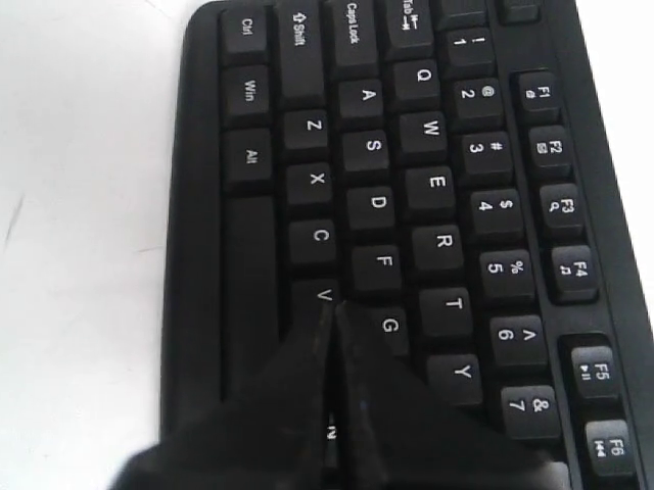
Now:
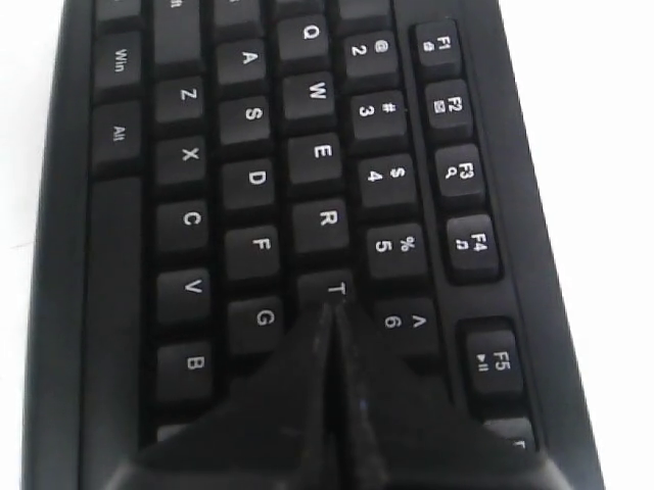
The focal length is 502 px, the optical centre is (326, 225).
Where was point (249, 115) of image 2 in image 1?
[370, 147]
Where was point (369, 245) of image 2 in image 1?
[482, 267]
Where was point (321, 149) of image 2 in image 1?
[436, 180]
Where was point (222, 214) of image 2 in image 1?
[348, 233]
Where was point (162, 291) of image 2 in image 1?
[297, 298]
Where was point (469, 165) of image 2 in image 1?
[570, 201]
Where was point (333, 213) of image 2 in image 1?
[449, 237]
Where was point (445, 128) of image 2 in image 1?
[547, 167]
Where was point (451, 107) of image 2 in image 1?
[552, 149]
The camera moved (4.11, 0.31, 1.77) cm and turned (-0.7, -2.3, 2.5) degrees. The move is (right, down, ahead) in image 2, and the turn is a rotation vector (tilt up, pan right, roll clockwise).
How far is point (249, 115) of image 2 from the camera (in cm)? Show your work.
In image 1: (370, 147)
Lens distortion: small
Without the rotation = (370, 147) rotated by (0.7, 2.3, -2.5) degrees = (387, 138)
Disparity in x = 387 − 249 = 138 px
Pixels from centre = 387 − 326 = 61 px
Depth = (focal length × move right − pixels from centre × move ahead) / disparity = (502 × 4.11 − 61 × 1.77) / 138 = (2063.22 − 107.97) / 138 = 1955.25 / 138 = 14.2 cm
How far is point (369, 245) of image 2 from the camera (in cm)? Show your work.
In image 1: (482, 267)
Lens distortion: small
Without the rotation = (482, 267) rotated by (0.7, 2.3, -2.5) degrees = (506, 254)
Disparity in x = 506 − 369 = 137 px
Pixels from centre = 506 − 326 = 180 px
Depth = (focal length × move right − pixels from centre × move ahead) / disparity = (502 × 4.11 − 180 × 1.77) / 137 = (2063.22 − 318.6) / 137 = 1744.62 / 137 = 12.7 cm
